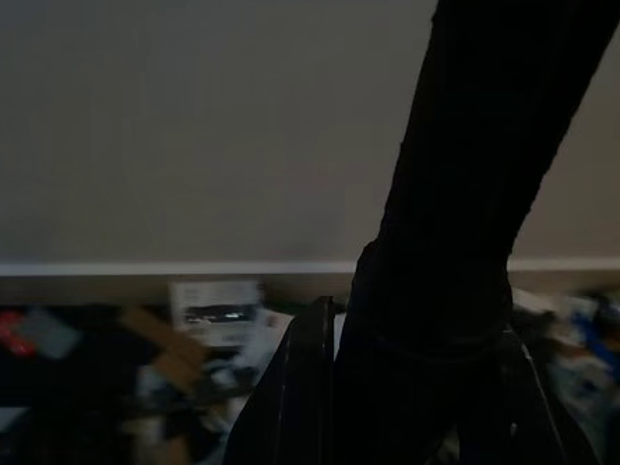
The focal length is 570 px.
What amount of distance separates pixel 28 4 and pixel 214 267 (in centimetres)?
35.7

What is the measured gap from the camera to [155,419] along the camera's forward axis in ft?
2.155

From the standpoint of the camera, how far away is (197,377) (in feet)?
2.238

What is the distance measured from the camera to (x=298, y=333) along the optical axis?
9.8 cm

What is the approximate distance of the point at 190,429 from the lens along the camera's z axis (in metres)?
0.652

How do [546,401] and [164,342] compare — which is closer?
[546,401]

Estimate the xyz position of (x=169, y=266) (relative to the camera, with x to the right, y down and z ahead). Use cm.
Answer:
(-16.7, 4.0, 69.3)

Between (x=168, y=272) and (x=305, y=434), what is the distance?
647 millimetres

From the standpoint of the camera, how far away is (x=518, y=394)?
0.077m

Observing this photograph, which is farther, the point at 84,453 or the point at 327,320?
the point at 84,453

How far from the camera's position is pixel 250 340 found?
690mm

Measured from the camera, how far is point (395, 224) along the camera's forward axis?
6.7 centimetres

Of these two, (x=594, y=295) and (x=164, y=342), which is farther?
(x=594, y=295)

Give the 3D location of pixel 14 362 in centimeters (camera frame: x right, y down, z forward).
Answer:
(-34.3, 15.1, 68.3)

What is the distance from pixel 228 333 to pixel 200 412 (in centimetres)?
10.0

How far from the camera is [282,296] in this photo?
0.745 meters

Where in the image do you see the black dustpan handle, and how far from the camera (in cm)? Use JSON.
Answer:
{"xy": [499, 131], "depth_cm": 5.5}

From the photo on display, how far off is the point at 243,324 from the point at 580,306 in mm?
466
